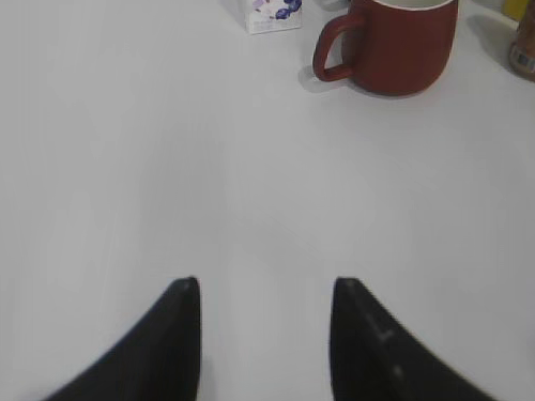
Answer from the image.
Measuring x from the photo's centre, increasing to the right, is the red handle at (349, 21)'s horizontal error negative or positive?
Answer:
positive
Which side of the photo is the red cup at (398, 24) on, right or left?
Answer:
right
Measuring sideways from the red cup at (398, 24), which edge of the frame, right or left, could a ruler reach only in the longest distance?
Answer:
left
If someone accidentally deleted half the image and the red handle at (349, 21) survived, which half went, right or left?
Answer:
left
